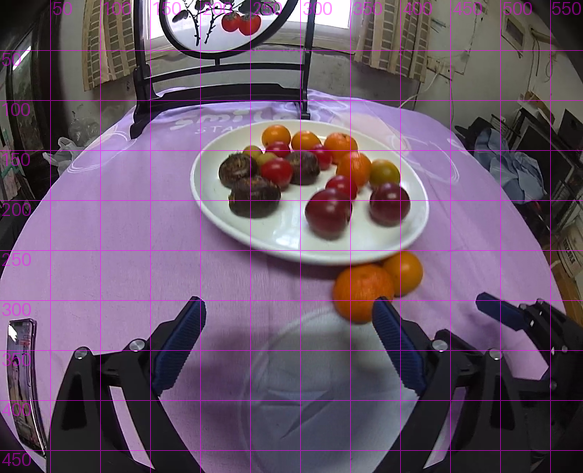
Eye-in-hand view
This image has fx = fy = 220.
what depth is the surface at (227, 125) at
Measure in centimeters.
33.1
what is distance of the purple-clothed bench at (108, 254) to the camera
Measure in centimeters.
16.9
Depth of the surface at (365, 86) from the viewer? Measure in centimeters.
85.1
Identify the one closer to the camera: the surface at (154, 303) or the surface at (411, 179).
surface at (154, 303)
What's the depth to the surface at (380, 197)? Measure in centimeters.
19.2
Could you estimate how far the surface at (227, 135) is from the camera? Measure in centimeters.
26.1
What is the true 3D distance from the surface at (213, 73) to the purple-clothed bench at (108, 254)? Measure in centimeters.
100.8
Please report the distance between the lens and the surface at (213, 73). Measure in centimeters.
78.2
